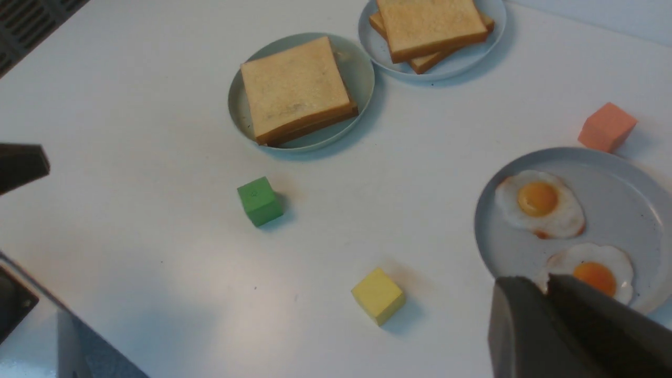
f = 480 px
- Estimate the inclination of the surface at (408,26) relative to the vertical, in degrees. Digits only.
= 89
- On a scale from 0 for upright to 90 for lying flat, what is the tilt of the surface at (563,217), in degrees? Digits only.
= 86
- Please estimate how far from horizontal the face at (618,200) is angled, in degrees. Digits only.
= 2
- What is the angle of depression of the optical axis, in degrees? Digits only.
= 58
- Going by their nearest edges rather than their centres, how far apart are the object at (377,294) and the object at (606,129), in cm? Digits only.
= 25.1
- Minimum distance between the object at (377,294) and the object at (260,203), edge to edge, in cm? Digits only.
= 13.1
